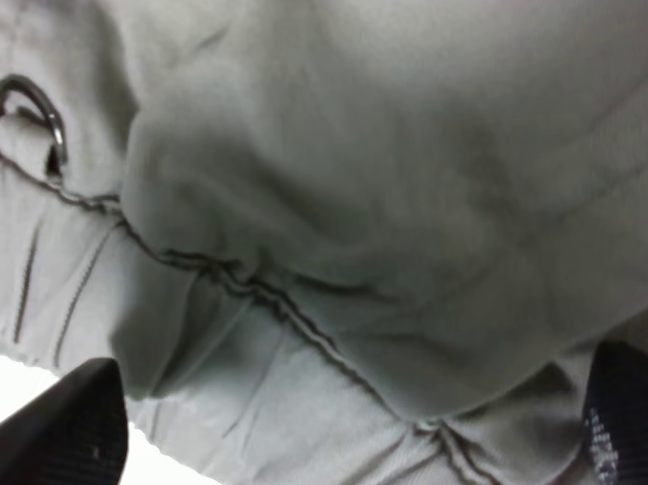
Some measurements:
Between point (42, 283) and point (580, 145), the nearer to the camera turns out to be point (580, 145).
Point (59, 363) appears at a camera distance of 14.4 centimeters.
Point (472, 164) lies at roughly 11.5 centimeters from the camera.
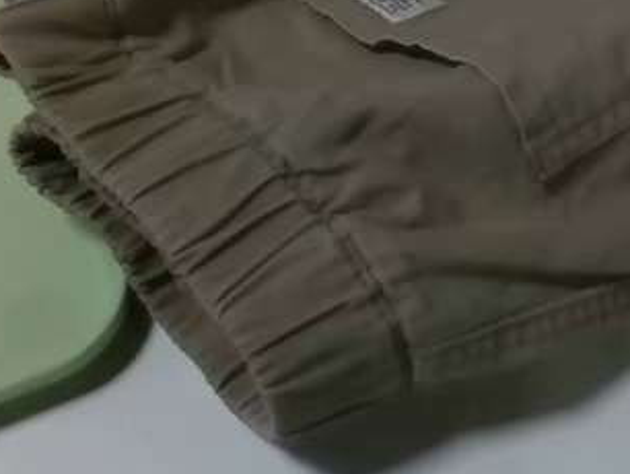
Between point (445, 17) and point (136, 172), the nearer to the camera turns out to be point (136, 172).
Point (50, 165) appears at a camera distance of 40.9 centimeters.
Point (608, 21) lies at roughly 39.7 centimeters from the camera.
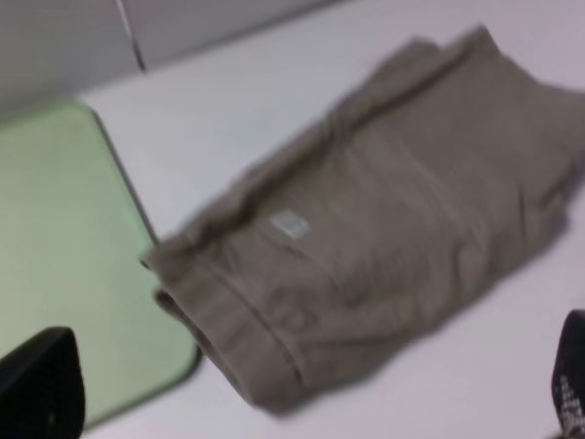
Between point (431, 83) and point (435, 300), the nearer to the camera turns out to be point (435, 300).
Point (141, 63) appears at a camera distance of 70.5 centimeters.
Point (277, 195) lies at roughly 58.3 centimeters from the camera.
